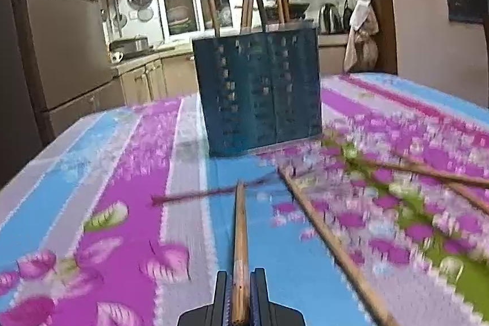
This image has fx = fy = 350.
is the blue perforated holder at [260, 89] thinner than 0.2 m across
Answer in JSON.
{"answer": true}
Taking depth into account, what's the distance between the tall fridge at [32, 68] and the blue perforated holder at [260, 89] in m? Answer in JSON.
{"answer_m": 0.764}
